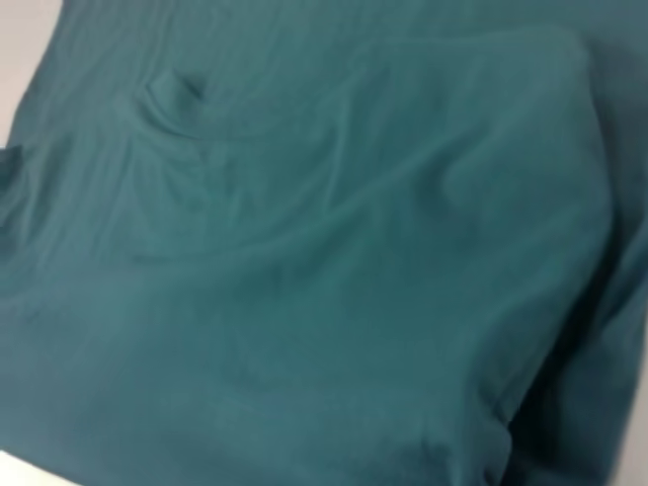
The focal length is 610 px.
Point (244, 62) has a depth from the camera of 39.0 cm.
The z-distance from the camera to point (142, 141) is 41.9 cm.
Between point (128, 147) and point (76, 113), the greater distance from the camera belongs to point (76, 113).
